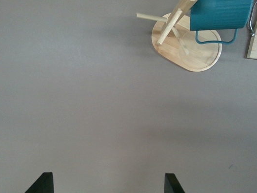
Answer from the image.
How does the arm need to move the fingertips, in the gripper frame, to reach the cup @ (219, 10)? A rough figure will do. It's 19 centimetres right, 23 centimetres up and 20 centimetres forward.
